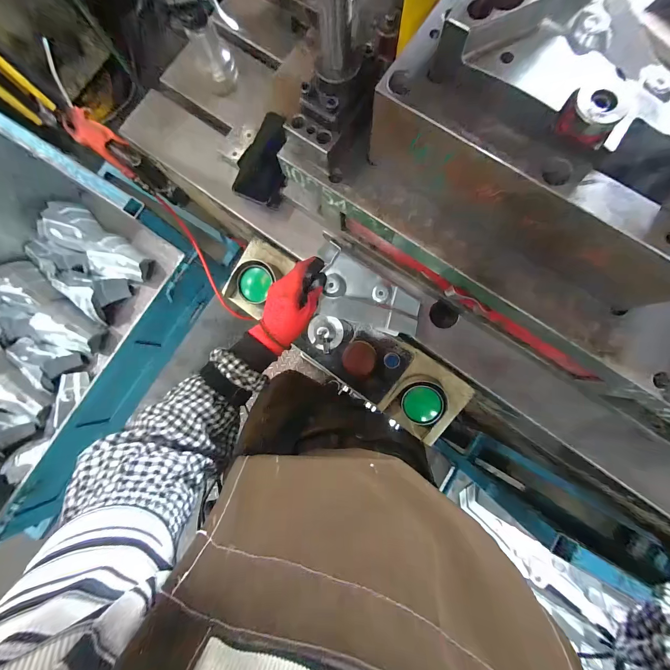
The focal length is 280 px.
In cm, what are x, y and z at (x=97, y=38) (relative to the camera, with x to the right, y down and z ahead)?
(-135.3, -168.7, 161.4)

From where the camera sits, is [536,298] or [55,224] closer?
[536,298]

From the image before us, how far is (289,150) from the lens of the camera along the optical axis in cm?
40.1

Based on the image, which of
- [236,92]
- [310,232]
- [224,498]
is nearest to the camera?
[224,498]

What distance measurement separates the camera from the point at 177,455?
29.0cm

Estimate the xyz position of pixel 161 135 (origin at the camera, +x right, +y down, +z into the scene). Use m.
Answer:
(-0.363, -0.418, 0.593)

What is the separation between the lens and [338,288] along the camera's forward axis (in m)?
0.428

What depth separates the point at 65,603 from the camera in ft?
0.471

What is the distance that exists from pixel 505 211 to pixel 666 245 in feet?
0.467

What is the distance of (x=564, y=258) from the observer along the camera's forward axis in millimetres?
337

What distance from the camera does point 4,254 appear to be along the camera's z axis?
1.033 meters

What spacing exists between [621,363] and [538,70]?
33.8 centimetres

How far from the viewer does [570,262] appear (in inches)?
13.23

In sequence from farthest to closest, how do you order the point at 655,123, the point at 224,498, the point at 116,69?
the point at 116,69
the point at 655,123
the point at 224,498

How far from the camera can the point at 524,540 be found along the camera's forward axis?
2.571 feet

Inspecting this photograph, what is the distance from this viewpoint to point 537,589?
30.23 inches

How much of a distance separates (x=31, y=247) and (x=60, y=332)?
1.046ft

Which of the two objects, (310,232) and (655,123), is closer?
(655,123)

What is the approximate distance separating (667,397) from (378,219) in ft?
1.355

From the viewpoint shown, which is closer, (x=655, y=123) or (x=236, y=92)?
(x=655, y=123)

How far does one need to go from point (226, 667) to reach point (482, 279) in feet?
1.363

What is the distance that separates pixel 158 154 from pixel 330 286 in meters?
0.513

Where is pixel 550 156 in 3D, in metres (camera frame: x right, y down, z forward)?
(0.205, -0.170, 0.269)
